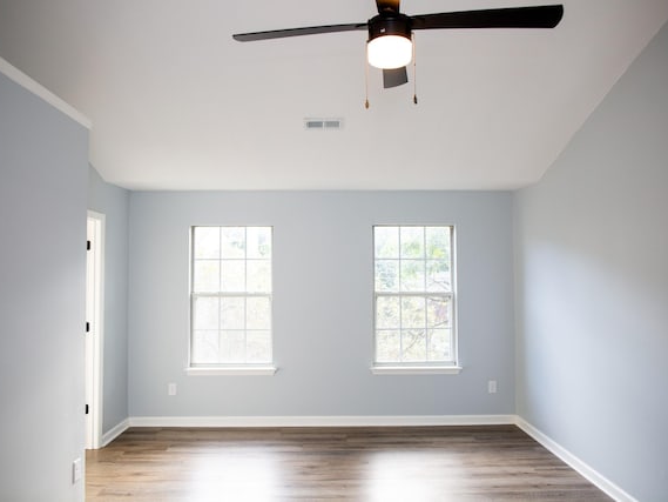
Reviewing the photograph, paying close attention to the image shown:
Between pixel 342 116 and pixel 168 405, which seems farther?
pixel 168 405

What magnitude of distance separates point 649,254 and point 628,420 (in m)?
1.09

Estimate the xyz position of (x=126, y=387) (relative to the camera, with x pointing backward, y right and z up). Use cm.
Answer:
(-464, -204, -133)

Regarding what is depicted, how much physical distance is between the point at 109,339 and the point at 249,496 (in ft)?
6.64

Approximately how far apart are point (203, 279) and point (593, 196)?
3.53 metres

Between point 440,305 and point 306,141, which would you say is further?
point 440,305

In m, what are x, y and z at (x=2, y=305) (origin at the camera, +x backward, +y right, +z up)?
(-2.08, -1.46, -0.24)

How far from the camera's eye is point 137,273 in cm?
472

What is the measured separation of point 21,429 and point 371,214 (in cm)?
343

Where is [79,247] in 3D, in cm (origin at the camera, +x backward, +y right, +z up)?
(-270, -146, 2)

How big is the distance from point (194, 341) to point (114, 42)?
2.93 meters

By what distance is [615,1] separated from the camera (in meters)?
2.66

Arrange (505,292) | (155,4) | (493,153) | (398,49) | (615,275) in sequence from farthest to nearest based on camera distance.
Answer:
1. (505,292)
2. (493,153)
3. (615,275)
4. (155,4)
5. (398,49)

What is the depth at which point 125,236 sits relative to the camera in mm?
4659

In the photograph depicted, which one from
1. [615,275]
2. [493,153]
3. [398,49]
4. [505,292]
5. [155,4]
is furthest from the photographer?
[505,292]

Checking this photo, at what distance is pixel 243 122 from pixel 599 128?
8.37 ft

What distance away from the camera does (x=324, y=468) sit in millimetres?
3695

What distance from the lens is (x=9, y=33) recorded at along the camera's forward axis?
2.72 m

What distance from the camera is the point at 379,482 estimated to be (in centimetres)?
346

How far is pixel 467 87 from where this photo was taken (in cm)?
328

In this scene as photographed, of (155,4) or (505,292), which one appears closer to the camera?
(155,4)

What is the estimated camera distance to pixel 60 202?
8.34 feet

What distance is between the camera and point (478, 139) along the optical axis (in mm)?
3840
